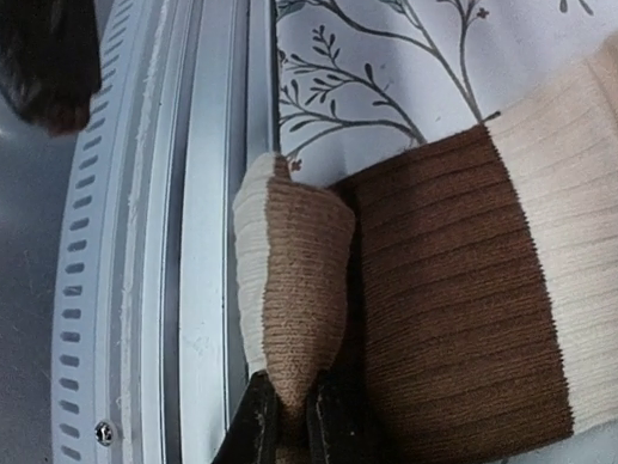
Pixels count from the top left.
**If a reach ended at the folded-up tan cuff near (292, 264) instead of the metal rail near (179, 191), which way must the arm go to fix it, left or right?**
Left.

**If the image were rotated 90 degrees clockwise, would the metal rail near (179, 191) be above or below the folded-up tan cuff near (292, 264)?**
Above.

